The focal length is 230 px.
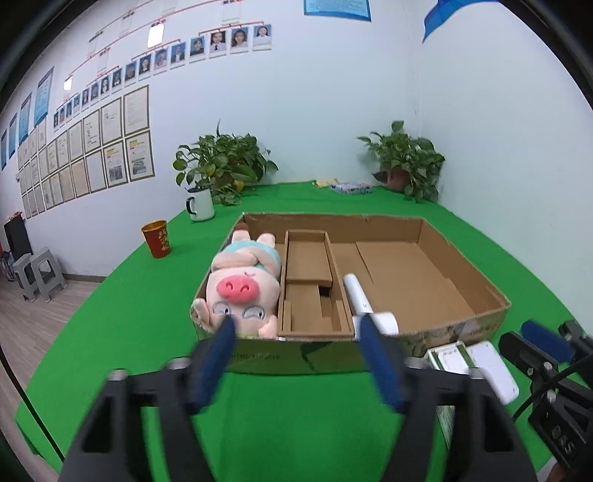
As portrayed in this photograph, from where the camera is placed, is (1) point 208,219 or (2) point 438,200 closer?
(1) point 208,219

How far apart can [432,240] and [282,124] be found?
977 millimetres

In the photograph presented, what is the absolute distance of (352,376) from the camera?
246 millimetres

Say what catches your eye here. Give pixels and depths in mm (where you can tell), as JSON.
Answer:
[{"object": "pink pig plush toy", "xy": [241, 282], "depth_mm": 240}, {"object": "small cardboard divider tray", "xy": [311, 282], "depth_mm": 346}, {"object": "flat cardboard box", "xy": [467, 260]}, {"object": "white mug", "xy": [201, 203], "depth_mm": 738}, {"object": "red cup", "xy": [158, 237], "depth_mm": 510}]

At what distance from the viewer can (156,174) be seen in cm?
118.5

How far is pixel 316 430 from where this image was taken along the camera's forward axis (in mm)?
187

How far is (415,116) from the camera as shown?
988mm

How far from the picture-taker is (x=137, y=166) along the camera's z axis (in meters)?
1.151

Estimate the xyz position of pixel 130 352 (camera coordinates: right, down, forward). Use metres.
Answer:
(-0.260, 0.157, 0.264)

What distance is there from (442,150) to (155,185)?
1.650 metres

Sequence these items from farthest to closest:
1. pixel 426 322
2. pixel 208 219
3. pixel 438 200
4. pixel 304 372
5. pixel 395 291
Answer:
pixel 438 200 > pixel 208 219 > pixel 395 291 > pixel 426 322 > pixel 304 372

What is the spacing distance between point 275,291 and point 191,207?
0.611 metres

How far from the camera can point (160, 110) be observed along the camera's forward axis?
0.987m

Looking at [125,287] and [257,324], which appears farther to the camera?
[125,287]

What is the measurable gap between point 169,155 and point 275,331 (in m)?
1.345

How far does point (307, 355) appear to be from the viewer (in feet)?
0.750

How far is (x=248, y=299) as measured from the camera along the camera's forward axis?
0.771 feet

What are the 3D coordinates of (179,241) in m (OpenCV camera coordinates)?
(-0.347, -0.036, 0.620)
